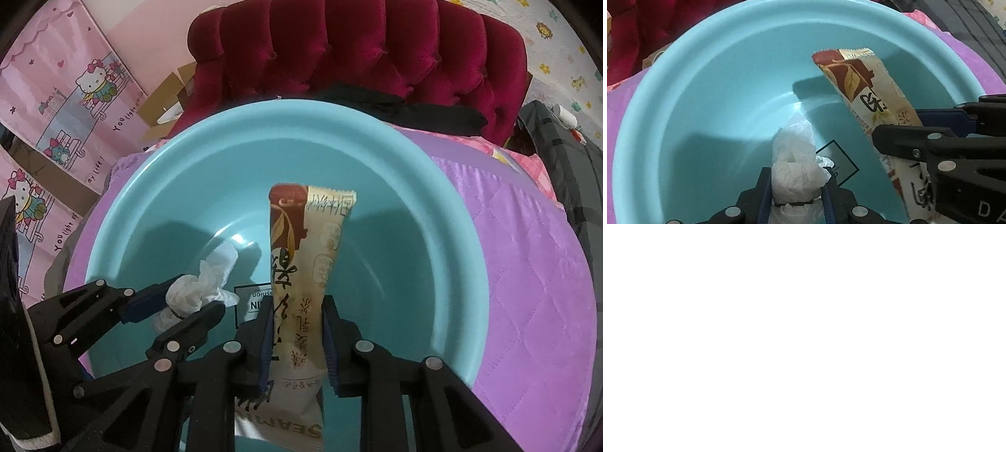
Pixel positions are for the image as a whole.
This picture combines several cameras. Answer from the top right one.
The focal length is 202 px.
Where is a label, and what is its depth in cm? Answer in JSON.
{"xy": [841, 163], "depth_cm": 18.0}
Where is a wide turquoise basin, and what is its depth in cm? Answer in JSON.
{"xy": [700, 78], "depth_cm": 14.2}
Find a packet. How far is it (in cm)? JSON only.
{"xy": [858, 81], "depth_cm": 13.0}
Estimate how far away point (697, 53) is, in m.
0.14
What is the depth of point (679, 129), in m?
0.13
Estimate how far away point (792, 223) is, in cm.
9.1
